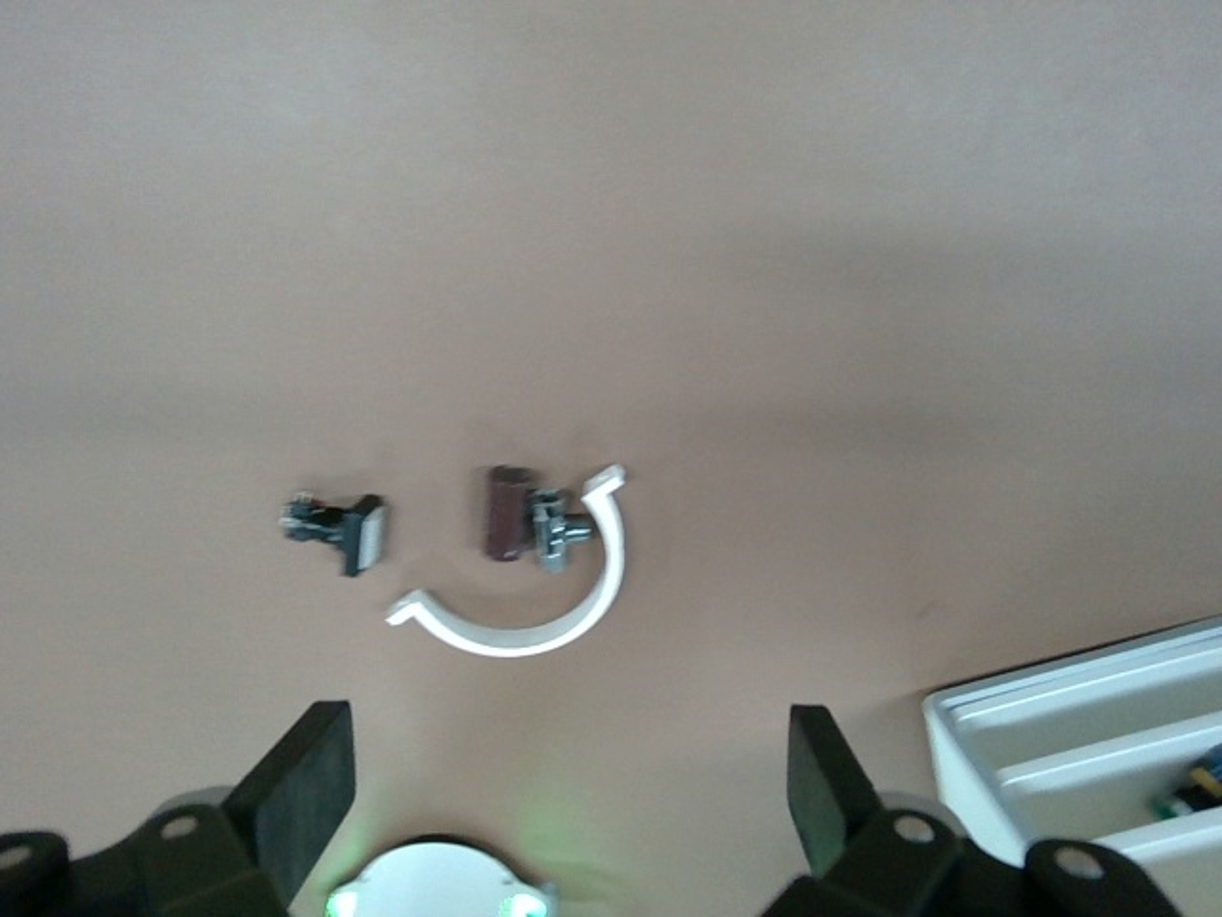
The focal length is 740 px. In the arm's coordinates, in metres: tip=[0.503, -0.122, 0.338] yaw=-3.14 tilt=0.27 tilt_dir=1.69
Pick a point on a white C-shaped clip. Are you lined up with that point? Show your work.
White C-shaped clip: pixel (464, 635)
Where the gripper would land: (581, 376)
Offset right in the picture: about -0.092 m
Offset up in the picture: about -0.190 m
Picture right, in the arm's axes = (cos(yaw), sin(yaw)) = (cos(-3.14), sin(-3.14)) = (-1.000, -0.002)
Picture up, in the arm's axes = (-sin(yaw), cos(yaw)) = (0.002, -1.000)
Move = offset right * picture right + offset up * picture up = -0.092 * (-1.000, -0.002) + (-0.190) * (0.002, -1.000) = (0.092, 0.190) m
New position = tip + move = (0.503, -0.122) + (0.092, 0.190) = (0.595, 0.068) m
Length of the move = sqrt(0.092^2 + 0.190^2) = 0.211 m
Lined up (within 0.02 m)? 0.211 >= 0.02, so no
